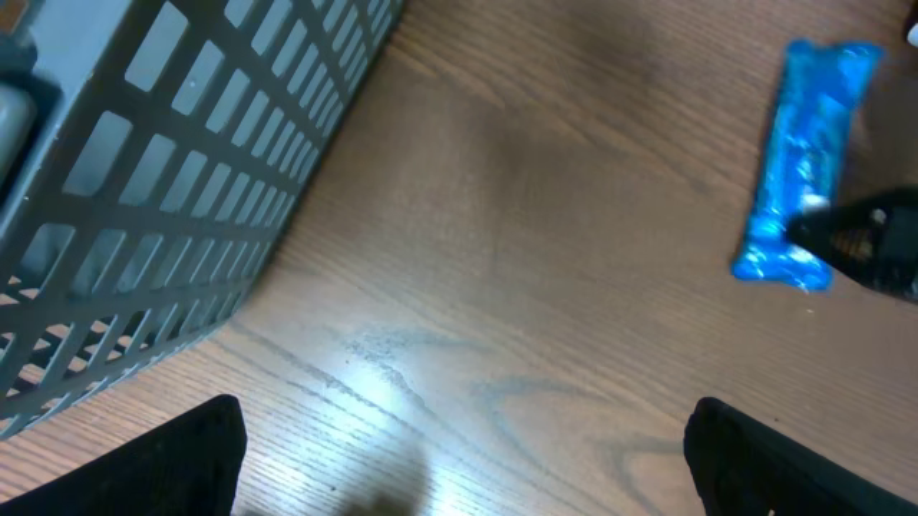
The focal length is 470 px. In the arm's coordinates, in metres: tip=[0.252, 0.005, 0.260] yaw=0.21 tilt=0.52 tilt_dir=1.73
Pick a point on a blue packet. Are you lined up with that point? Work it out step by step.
Blue packet: at (826, 70)
Where the gripper would land: (449, 322)
Gap right in the image ≈ 0.295 m
Gap up in the image ≈ 0.202 m
Image right, in the arm's axes = (cos(yaw), sin(yaw)) = (cos(0.21), sin(0.21)) = (0.978, 0.208)
Image up, in the arm's axes = (-sin(yaw), cos(yaw)) = (-0.208, 0.978)
Move = gap right * image right + gap up * image up = 0.295 * (0.978, 0.208) + 0.202 * (-0.208, 0.978) = (0.246, 0.259) m
Target = tip + move = (0.252, 0.005) + (0.246, 0.259) = (0.498, 0.264) m
Length of the move = sqrt(0.246^2 + 0.259^2) = 0.357 m
Lined up (within 0.02 m)? 0.357 >= 0.02, so no
